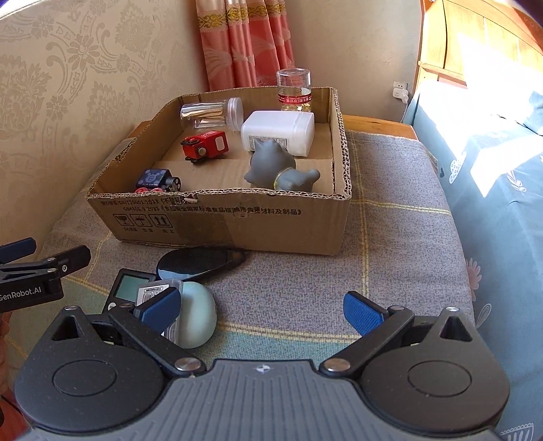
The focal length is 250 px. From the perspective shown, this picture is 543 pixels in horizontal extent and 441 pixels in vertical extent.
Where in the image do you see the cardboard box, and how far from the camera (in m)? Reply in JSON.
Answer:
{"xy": [231, 221], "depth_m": 0.207}

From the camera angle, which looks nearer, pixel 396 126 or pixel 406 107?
pixel 396 126

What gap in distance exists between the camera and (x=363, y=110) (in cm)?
126.0

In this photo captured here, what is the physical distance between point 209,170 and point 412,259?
251 mm

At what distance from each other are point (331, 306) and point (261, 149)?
0.520 ft

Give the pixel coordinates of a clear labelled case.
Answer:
[154, 292]

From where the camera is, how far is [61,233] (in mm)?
282

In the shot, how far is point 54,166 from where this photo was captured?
0.983 ft

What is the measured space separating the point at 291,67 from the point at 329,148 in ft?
3.137

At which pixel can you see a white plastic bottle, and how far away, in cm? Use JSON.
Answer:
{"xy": [278, 132], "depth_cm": 28.4}

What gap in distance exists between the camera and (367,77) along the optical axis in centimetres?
109.7

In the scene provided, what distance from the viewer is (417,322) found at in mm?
78

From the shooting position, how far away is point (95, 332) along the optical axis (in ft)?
0.207

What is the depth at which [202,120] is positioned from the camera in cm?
35.5

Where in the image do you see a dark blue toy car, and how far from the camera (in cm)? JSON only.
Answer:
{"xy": [154, 180], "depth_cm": 26.2}

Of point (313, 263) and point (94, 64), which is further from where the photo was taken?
point (94, 64)

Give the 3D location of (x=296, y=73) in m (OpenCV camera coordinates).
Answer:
(0.044, -0.212, 0.286)

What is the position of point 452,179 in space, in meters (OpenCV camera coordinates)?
(0.649, -0.183, 0.669)

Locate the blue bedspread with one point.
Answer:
[502, 190]

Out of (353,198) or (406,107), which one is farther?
(406,107)

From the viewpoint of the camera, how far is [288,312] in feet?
0.672

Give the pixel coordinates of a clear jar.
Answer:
(212,114)

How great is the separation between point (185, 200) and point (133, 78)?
472 mm
